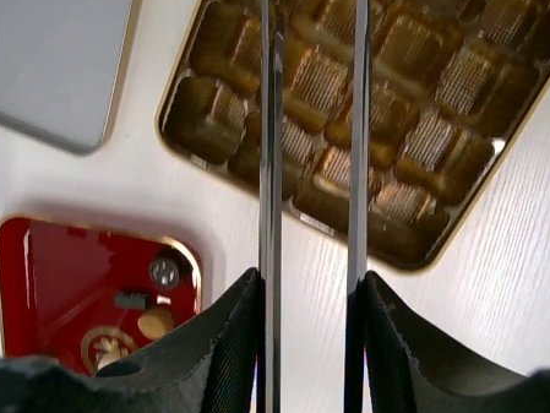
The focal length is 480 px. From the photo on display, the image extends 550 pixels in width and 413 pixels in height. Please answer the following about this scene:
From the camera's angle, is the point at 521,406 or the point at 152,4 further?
the point at 152,4

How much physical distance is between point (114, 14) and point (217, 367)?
0.306 metres

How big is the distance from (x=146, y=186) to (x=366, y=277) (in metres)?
0.256

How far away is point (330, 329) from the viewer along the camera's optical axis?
1.145 feet

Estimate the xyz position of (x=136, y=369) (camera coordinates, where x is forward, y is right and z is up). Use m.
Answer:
(0.074, -0.021, -0.025)

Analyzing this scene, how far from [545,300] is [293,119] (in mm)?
206

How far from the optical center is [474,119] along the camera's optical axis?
27.6 centimetres

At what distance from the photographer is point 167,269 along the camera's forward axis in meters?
0.353

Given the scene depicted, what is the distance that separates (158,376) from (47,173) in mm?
345

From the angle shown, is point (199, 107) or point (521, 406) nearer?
point (521, 406)

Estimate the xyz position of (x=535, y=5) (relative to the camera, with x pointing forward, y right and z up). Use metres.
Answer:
(0.254, 0.144, 0.111)

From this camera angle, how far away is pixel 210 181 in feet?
1.126

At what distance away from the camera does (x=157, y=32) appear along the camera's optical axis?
0.325 meters

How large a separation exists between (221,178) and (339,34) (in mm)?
110

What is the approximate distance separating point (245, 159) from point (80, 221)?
0.162 metres

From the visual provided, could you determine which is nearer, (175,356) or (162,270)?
(175,356)

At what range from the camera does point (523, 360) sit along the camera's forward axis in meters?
0.317

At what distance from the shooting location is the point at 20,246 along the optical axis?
0.391 meters

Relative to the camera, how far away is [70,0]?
1.092 ft

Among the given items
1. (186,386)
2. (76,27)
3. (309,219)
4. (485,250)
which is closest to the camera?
(186,386)

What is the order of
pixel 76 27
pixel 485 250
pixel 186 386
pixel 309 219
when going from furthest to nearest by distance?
pixel 76 27, pixel 485 250, pixel 309 219, pixel 186 386

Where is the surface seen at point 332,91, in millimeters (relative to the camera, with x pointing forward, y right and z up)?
(293, 35, 70)

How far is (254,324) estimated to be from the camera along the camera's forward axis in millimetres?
114
